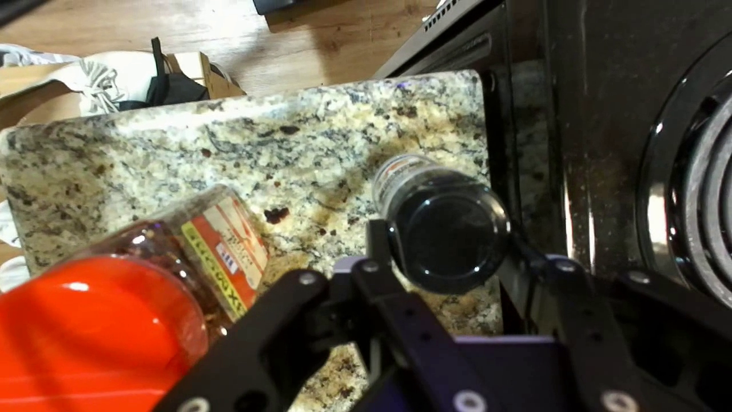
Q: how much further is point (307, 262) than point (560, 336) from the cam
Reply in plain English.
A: It's 164 millimetres farther away.
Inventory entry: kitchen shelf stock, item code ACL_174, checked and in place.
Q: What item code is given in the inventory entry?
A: ACL_174
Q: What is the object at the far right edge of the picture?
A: It is a coil burner on a black stovetop.
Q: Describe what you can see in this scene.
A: A robot gripper is reaching over a speckled stone counter toward a small container with a black lid. A clear container with a red lid stands at the lower left, and a black stove with a coil burner is on the right. A wooden floor is visible beyond the counter.
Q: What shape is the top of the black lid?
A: Round, like a circle
